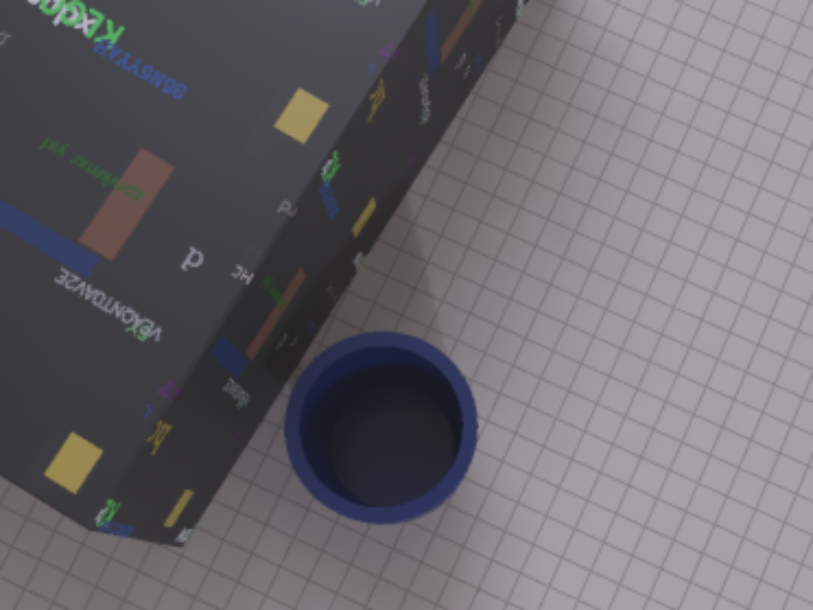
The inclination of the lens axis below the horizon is 75°.
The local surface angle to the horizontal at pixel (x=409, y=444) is 0°.
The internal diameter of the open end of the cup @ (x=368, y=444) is 4.2 cm.
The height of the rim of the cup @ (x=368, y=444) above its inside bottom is 4.2 cm.
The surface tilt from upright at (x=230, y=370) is 0°.
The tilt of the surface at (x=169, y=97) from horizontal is 0°.
